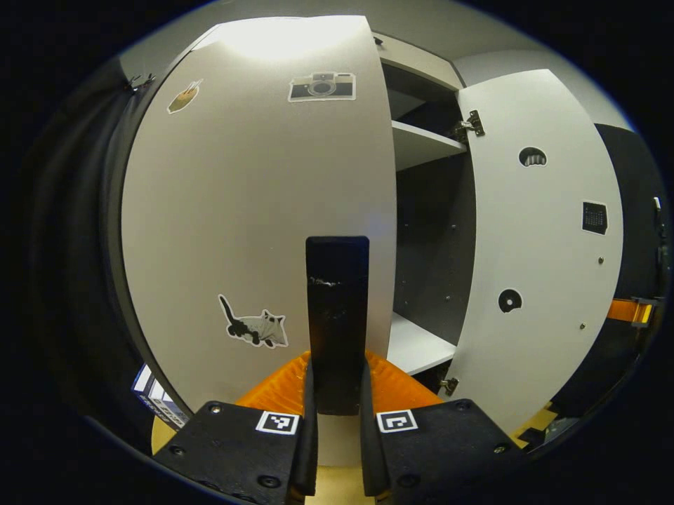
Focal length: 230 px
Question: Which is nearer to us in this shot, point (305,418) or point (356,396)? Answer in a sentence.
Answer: That would be point (305,418).

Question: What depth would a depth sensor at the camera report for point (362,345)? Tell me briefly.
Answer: 10.9 cm or so.

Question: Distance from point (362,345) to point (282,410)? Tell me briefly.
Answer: ~5.7 cm

